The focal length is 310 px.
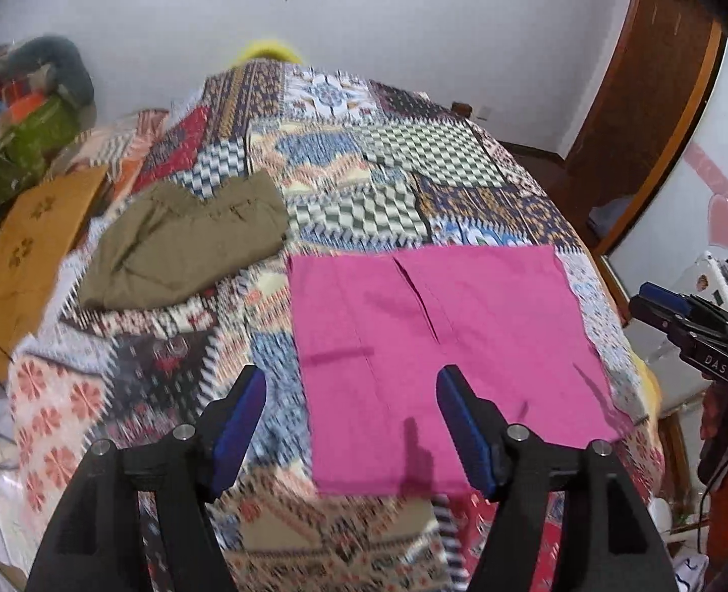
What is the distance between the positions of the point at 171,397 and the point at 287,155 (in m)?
0.361

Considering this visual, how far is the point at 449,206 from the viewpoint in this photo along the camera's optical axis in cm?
39.6

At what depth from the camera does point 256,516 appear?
14.1 centimetres

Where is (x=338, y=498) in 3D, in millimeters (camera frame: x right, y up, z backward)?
(-14, -117, -151)

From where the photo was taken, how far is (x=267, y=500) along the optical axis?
148 millimetres

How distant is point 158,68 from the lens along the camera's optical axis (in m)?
0.866

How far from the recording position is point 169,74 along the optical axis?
0.920 meters

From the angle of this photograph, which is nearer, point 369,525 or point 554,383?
point 369,525

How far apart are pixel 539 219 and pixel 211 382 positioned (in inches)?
18.79

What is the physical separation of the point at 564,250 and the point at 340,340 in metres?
0.374

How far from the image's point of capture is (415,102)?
0.583 m

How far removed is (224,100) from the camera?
0.481m

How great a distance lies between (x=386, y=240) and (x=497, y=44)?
1.687m

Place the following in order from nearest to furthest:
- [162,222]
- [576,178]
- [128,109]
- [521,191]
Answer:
[162,222], [521,191], [128,109], [576,178]

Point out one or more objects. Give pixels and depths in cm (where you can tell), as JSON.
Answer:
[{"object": "patchwork bedspread", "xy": [380, 158], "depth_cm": 41.6}, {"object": "mustard cloth", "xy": [22, 259]}]

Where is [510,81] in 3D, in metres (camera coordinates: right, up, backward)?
(0.881, 1.259, -1.355)

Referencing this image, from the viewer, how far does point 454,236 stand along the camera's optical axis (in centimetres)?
35.1

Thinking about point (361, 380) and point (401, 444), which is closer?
point (401, 444)
